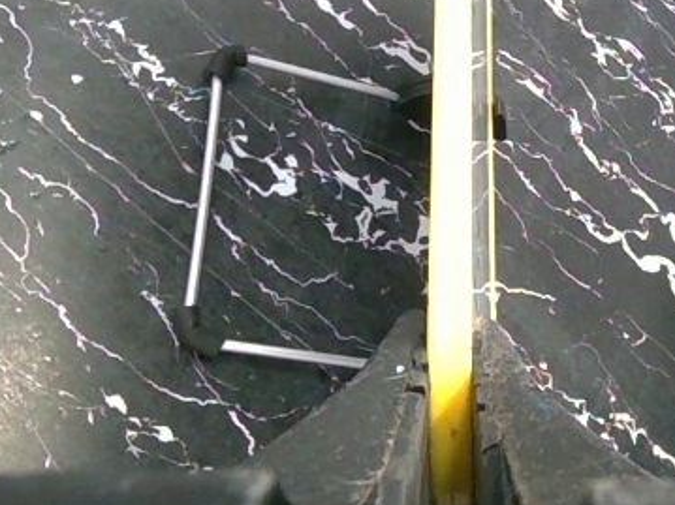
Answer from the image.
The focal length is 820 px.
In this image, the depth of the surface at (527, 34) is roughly 54.1 cm.
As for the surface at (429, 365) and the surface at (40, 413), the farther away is the surface at (40, 413).
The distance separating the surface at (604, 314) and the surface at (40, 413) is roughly 31.0 cm.
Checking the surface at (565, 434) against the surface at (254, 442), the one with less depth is the surface at (565, 434).
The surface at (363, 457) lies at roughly 8.3 cm from the camera.
